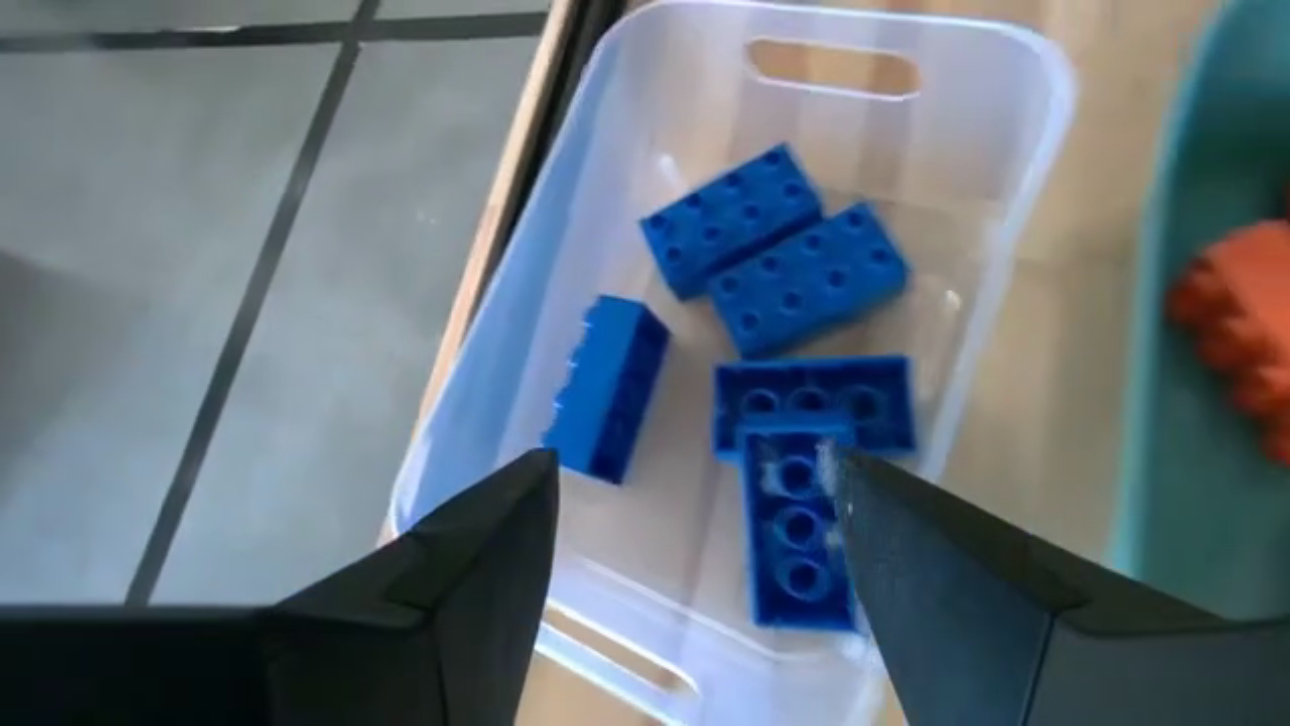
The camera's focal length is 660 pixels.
Measured from the camera, the blue studded block at (x=831, y=273) is 22.3 cm away.
The width of the blue studded block at (x=831, y=273) is 3.4 cm.
The actual length of the blue studded block at (x=831, y=273) is close to 6.1 cm.
